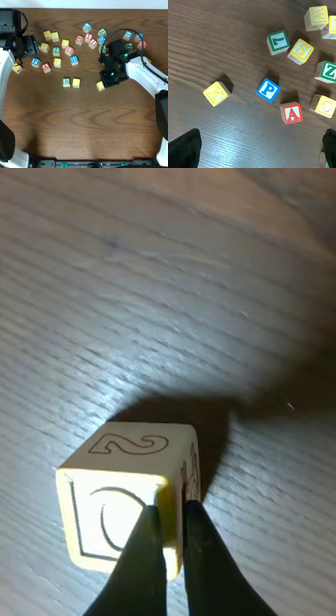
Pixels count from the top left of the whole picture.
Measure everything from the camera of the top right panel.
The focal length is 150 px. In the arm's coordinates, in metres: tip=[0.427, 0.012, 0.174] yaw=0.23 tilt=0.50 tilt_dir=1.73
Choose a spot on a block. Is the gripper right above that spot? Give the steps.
Block: pixel (291, 112)
Spot straight below the gripper: (256, 107)
Error right in the picture ≈ 0.057 m
Error up in the picture ≈ -0.005 m
Picture right, in the arm's axes = (cos(yaw), sin(yaw)) = (cos(0.23), sin(0.23)) = (0.974, 0.228)
Picture up, in the arm's axes = (-sin(yaw), cos(yaw)) = (-0.228, 0.974)
Move = error right × picture right + error up × picture up = 0.057 × (0.974, 0.228) + (-0.005) × (-0.228, 0.974) = (0.057, 0.008) m
New position = tip + move = (0.427, 0.012) + (0.057, 0.008) = (0.484, 0.020) m
Distance to move = √(0.057² + 0.008²) = 0.058 m
Lined up (within 0.02 m)? 0.058 ≥ 0.02, so no
